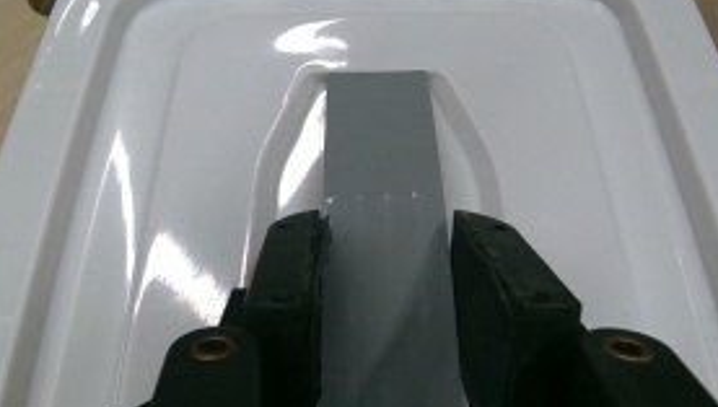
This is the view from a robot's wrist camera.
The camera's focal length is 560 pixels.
Guess how far the white lid at (112, 182) is from the lens. Answer: around 6.5 inches
which one closer to camera, the spot at pixel (156, 247) or the spot at pixel (219, 353)? Answer: the spot at pixel (219, 353)
Distance of the spot at pixel (351, 338) from the lens? Answer: around 3.9 inches
Distance from camera: which is greater, the spot at pixel (649, 387) or the spot at pixel (195, 307)? Answer: the spot at pixel (195, 307)
